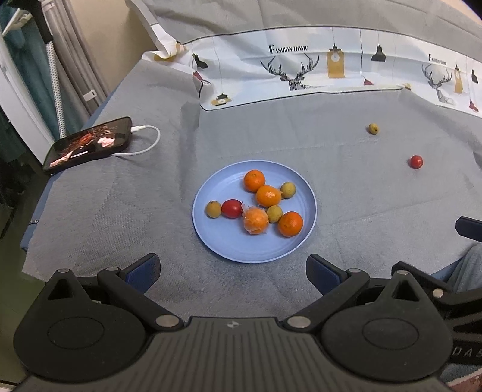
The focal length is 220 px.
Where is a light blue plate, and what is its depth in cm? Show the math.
Pixel: (220, 241)
Opposite edges: (192, 211), (317, 211)
Apparent size = 317 − 192 = 125 px
Real size ≈ 19.9 cm
Distance from the camera = focal length × real size ÷ apparent size = 220 × 19.9 ÷ 125 = 35.0 cm
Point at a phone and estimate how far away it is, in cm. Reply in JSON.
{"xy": [87, 146], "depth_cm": 27.5}
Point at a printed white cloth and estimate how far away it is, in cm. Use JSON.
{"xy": [331, 60], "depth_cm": 57.1}
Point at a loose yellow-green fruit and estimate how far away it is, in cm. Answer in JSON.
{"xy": [374, 129], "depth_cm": 44.4}
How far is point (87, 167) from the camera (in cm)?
26.3
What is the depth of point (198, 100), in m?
0.497
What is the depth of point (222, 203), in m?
0.384
